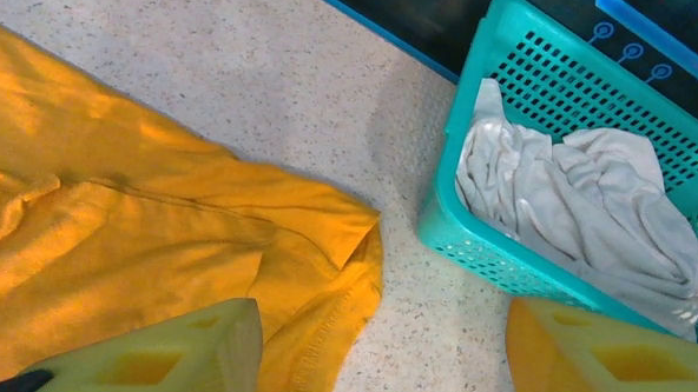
Considering the fabric @ <135, 225> and the white cloth @ <583, 199>, the object farther from the gripper's fingertips is the white cloth.
Horizontal move in the image needed to bring the teal basket @ <561, 87> to the fabric @ <135, 225>: left.
the teal basket @ <561, 87> is the destination; in depth from the camera, the fabric @ <135, 225> goes farther
